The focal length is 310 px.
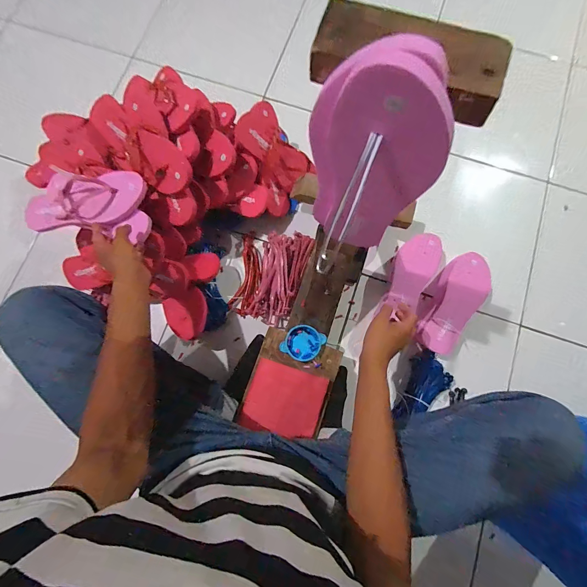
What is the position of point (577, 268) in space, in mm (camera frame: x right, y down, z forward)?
(836, -74, 903)

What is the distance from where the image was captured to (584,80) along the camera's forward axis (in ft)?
2.677

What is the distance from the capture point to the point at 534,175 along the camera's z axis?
0.843 metres

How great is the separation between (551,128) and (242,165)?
2.860 ft

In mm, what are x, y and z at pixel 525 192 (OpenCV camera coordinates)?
(634, -275, 838)

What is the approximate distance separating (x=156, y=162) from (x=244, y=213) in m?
0.198

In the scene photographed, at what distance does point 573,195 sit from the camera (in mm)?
761

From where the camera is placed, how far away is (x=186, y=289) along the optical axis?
2.142 ft

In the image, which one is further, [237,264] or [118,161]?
[237,264]

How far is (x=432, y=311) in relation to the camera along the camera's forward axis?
67.8 cm

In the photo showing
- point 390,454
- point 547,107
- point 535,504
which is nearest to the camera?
point 390,454

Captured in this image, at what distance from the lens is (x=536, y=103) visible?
2.849 ft

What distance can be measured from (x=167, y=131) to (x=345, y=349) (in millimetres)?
580

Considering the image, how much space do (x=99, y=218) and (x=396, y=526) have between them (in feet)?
2.179

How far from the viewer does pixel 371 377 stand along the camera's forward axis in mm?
461

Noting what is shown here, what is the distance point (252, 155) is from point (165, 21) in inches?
28.03

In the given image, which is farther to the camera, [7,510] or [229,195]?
[229,195]

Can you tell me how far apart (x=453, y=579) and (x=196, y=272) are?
82.0 centimetres

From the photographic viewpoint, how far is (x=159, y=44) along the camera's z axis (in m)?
0.970

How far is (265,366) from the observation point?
2.033ft

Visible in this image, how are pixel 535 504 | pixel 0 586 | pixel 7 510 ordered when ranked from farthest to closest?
pixel 535 504, pixel 7 510, pixel 0 586

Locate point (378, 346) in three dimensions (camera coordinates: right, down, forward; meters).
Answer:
(0.132, 0.083, 0.477)

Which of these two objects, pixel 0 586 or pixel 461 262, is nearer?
pixel 0 586
